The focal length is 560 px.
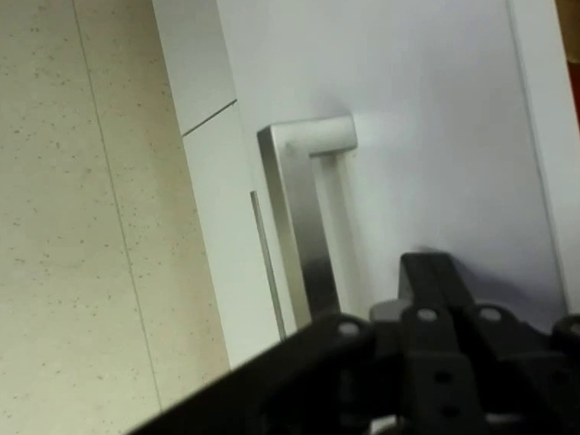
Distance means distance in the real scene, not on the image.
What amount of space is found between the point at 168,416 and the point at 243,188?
2.332ft

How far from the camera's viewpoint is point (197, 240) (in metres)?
0.95

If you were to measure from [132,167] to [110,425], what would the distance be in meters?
0.40

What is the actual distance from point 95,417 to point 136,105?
1.606 feet

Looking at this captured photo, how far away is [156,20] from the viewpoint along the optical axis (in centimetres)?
97.4

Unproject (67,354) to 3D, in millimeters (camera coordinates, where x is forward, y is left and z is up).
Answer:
(835, 324, -201)

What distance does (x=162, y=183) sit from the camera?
3.078 feet

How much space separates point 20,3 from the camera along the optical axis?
87.2 centimetres

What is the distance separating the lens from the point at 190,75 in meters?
0.89

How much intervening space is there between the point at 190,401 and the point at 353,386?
37mm

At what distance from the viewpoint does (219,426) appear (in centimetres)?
9.2

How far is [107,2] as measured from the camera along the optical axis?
3.091 ft

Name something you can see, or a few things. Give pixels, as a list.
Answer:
- silver bar handle [302,221]

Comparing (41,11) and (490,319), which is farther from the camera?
(41,11)

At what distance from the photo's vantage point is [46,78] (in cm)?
87.6

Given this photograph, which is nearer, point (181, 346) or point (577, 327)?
point (577, 327)

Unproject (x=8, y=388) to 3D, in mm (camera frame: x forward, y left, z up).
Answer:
(800, 390, -239)
